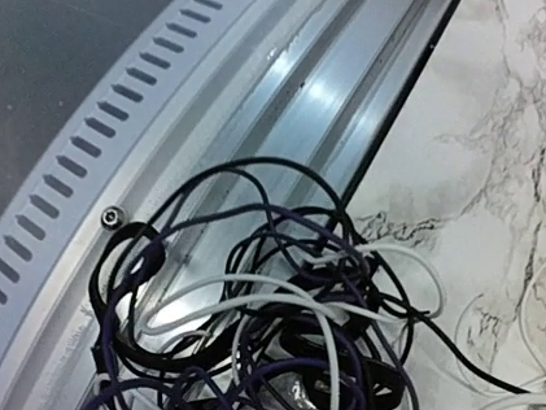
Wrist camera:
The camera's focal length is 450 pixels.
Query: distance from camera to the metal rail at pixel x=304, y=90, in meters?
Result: 0.199 meters
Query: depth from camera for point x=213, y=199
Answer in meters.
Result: 0.181 meters
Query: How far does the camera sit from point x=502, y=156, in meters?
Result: 0.187 meters
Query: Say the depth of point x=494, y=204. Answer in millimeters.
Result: 178 millimeters
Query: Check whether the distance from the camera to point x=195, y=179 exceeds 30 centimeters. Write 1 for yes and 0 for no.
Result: 0
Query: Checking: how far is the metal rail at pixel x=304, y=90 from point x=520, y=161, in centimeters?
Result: 10.7 centimeters
